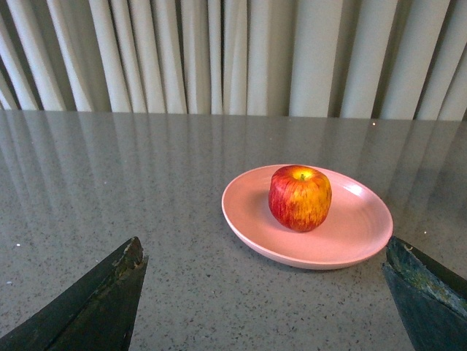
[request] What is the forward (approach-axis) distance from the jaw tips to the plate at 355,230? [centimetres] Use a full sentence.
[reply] Moving straight along its axis, the tool tip reaches the level of the plate at 355,230 after 17.9 centimetres.
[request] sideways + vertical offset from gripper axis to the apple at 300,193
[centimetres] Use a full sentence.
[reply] To center the apple at 300,193 on the tool axis, the gripper moves 6.0 centimetres right and 9.1 centimetres down.
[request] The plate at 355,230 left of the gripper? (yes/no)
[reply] no
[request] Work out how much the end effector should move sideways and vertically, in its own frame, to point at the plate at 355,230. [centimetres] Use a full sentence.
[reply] The in-plane displacement from the gripper axis to the plate at 355,230 amounts to 13.1 centimetres right and 14.6 centimetres down.
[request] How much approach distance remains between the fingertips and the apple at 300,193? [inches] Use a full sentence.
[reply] The apple at 300,193 lies ahead of the gripper tips, along the gripper axis, by 6.8 inches.
